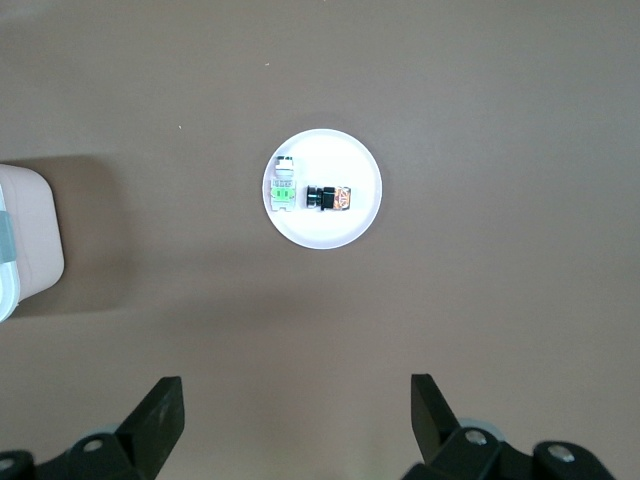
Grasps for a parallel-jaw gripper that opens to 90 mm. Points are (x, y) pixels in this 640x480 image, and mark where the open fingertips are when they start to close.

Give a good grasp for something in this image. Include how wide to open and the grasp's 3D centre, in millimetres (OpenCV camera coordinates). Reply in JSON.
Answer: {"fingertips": [[327, 216], [328, 181]], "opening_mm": 55, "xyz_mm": [9, -67, 612]}

